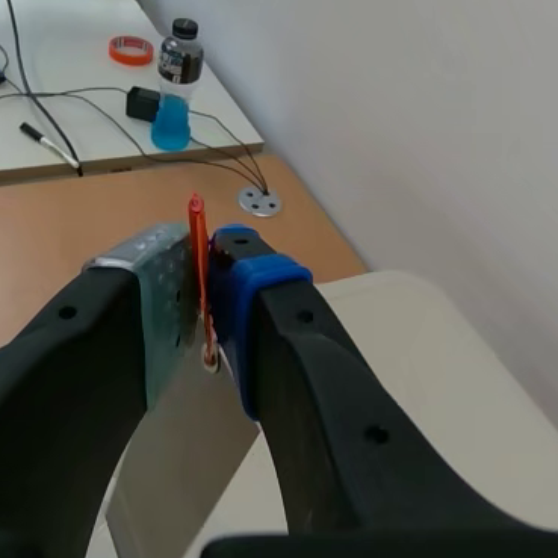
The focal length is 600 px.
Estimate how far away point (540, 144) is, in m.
0.64
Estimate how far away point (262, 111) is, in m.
1.13
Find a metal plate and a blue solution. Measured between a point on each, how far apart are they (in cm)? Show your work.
Metal plate: pixel (254, 201), depth ≈ 98.4 cm
Blue solution: pixel (170, 129), depth ≈ 101.8 cm
Gap in the image plane ≈ 19.3 cm
Depth gap = 101.8 - 98.4 = 3.4 cm
Straight-line distance = sqrt(gap in the image plane^2 + depth gap^2) = sqrt(19.3^2 + 3.4^2) = 19.6 cm
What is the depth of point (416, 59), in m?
0.77
